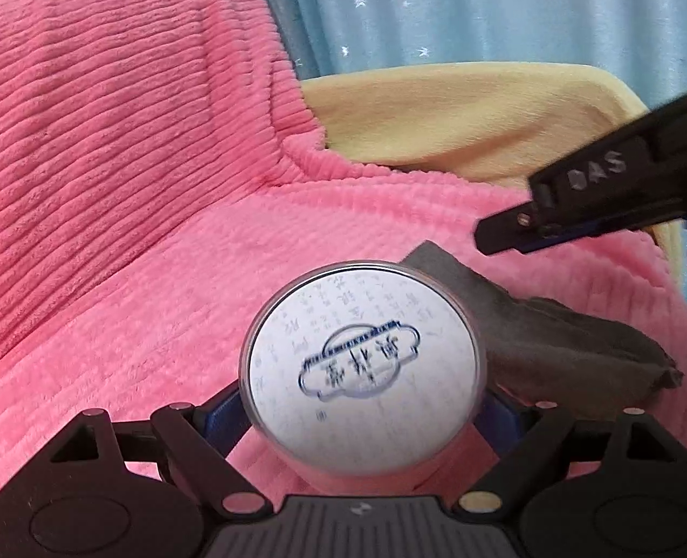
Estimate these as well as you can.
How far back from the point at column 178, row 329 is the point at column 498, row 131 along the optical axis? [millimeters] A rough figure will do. 113 millimetres
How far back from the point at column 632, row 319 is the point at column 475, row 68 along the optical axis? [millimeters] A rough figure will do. 184 millimetres
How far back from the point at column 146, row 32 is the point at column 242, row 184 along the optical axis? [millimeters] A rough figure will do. 164 millimetres
